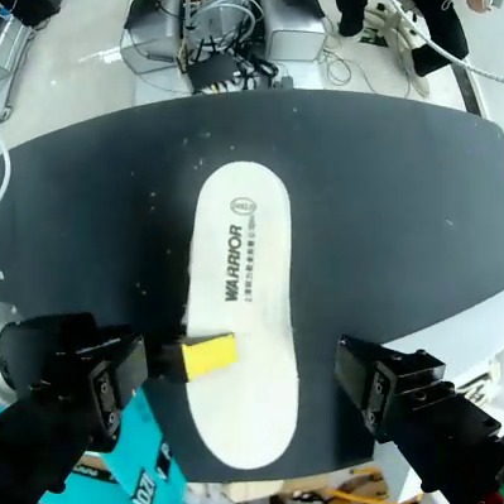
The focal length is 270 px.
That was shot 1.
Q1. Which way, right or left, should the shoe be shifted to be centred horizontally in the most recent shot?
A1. left

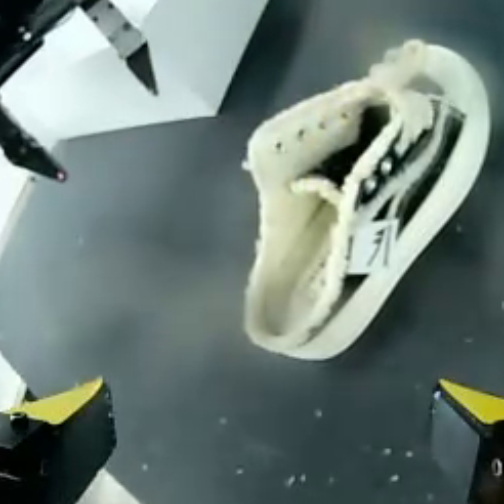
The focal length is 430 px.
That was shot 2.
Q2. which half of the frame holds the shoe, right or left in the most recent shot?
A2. right

